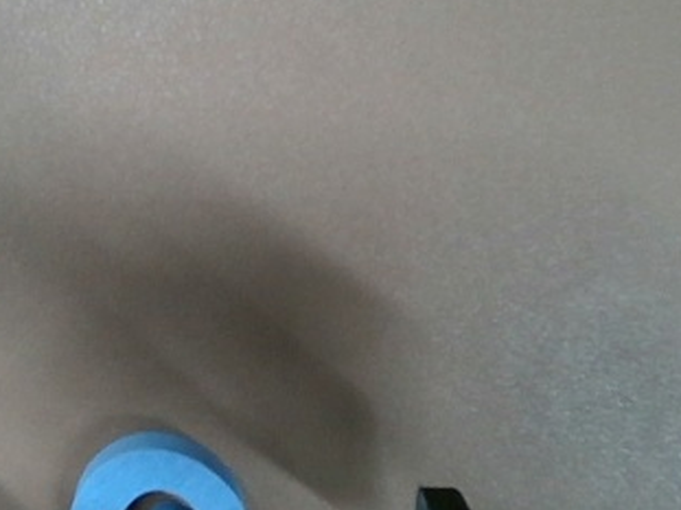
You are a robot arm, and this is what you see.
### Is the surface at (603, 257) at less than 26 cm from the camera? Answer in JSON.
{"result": true}

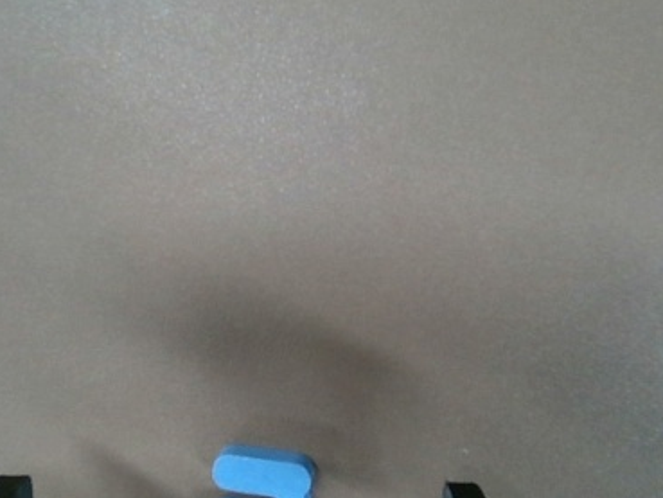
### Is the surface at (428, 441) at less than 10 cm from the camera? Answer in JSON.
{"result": false}

